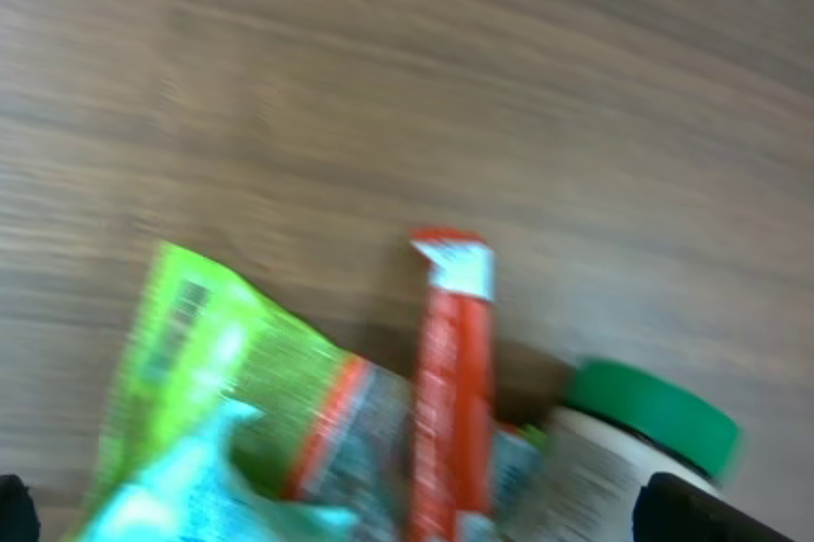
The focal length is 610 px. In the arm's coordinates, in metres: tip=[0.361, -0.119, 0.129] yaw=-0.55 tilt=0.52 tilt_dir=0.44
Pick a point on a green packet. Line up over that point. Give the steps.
Green packet: pixel (218, 347)
Where the gripper would land: (228, 380)
Offset right in the picture: about -0.004 m
Offset up in the picture: about 0.012 m
Picture right, in the arm's axes = (cos(yaw), sin(yaw)) = (cos(-0.55), sin(-0.55)) = (0.853, -0.523)
Picture up, in the arm's axes = (-sin(yaw), cos(yaw)) = (0.523, 0.853)
Move = offset right * picture right + offset up * picture up = -0.004 * (0.853, -0.523) + 0.012 * (0.523, 0.853) = (0.003, 0.012) m
New position = tip + move = (0.361, -0.119) + (0.003, 0.012) = (0.364, -0.107) m
Length of the move = sqrt(0.003^2 + 0.012^2) = 0.012 m
Lined up already (within 0.02 m)? 0.012 < 0.02, so yes
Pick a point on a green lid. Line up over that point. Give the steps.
Green lid: pixel (617, 393)
Where the gripper would land: (228, 380)
Offset right in the picture: about 0.145 m
Offset up in the picture: about -0.007 m
Picture right, in the arm's axes = (cos(yaw), sin(yaw)) = (cos(-0.55), sin(-0.55)) = (0.853, -0.523)
Picture up, in the arm's axes = (-sin(yaw), cos(yaw)) = (0.523, 0.853)
Move = offset right * picture right + offset up * picture up = 0.145 * (0.853, -0.523) + (-0.007) * (0.523, 0.853) = (0.120, -0.082) m
New position = tip + move = (0.361, -0.119) + (0.120, -0.082) = (0.481, -0.201) m
Length of the move = sqrt(0.120^2 + (-0.082)^2) = 0.145 m
Lined up already (within 0.02 m)? 0.145 >= 0.02, so no
